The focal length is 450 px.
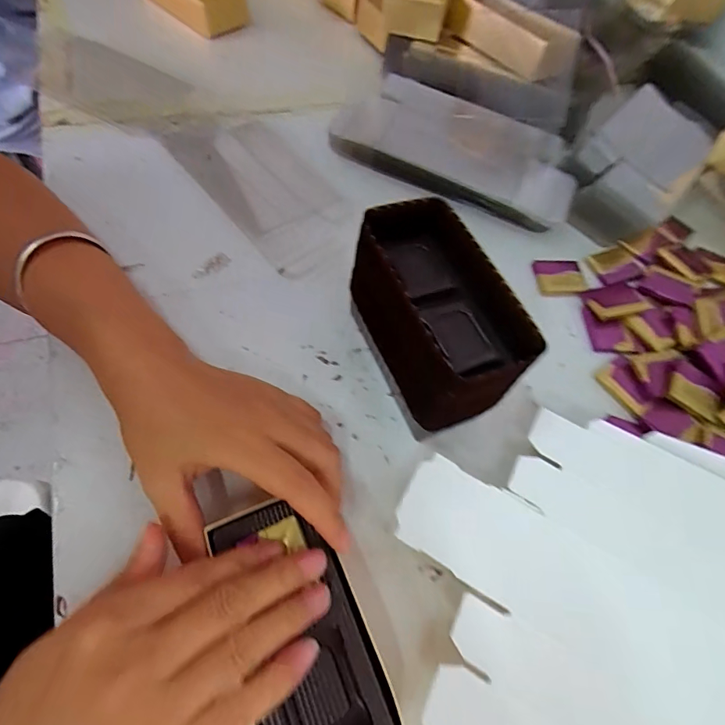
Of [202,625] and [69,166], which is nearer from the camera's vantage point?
[202,625]

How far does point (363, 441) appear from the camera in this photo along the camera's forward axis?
27.6 centimetres

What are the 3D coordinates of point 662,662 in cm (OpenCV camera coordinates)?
(14.3, 14.2, 21.2)

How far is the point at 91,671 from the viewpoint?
15.2cm

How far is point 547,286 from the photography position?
34.9 cm

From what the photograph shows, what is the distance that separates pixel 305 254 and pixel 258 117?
169mm

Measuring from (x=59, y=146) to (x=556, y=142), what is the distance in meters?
0.410

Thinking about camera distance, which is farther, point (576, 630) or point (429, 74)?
point (429, 74)

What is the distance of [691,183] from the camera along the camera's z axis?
1.243 feet

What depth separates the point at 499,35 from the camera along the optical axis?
42.6 centimetres

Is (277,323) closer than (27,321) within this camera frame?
Yes

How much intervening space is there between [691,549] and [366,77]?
0.447 metres

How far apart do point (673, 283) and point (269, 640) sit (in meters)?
0.371

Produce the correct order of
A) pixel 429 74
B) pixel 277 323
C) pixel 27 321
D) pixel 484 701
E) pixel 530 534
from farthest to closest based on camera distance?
pixel 27 321 → pixel 429 74 → pixel 277 323 → pixel 530 534 → pixel 484 701

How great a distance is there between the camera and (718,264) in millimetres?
381

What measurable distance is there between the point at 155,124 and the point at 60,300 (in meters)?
0.226

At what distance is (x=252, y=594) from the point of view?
185 millimetres

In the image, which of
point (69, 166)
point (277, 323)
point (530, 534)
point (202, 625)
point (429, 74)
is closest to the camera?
point (202, 625)

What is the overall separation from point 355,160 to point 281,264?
0.456ft

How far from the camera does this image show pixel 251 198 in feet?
1.190

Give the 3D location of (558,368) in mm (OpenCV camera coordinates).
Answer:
(143, 4, 326)

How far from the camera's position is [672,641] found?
21.7cm

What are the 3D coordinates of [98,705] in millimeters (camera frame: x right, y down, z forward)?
(-87, 114, 148)
